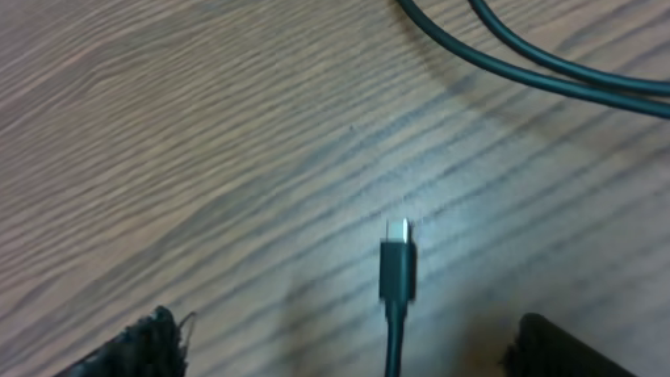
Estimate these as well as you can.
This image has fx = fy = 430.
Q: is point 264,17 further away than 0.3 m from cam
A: nope
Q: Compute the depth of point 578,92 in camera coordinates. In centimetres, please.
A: The depth is 13.1 cm.
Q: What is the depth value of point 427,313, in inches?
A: Point 427,313 sits about 5.7 in away.
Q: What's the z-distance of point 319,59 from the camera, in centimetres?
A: Looks like 18.0 cm.
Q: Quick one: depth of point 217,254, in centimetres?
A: Roughly 17.0 cm from the viewpoint.
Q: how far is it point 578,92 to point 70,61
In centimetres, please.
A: approx 23.1 cm
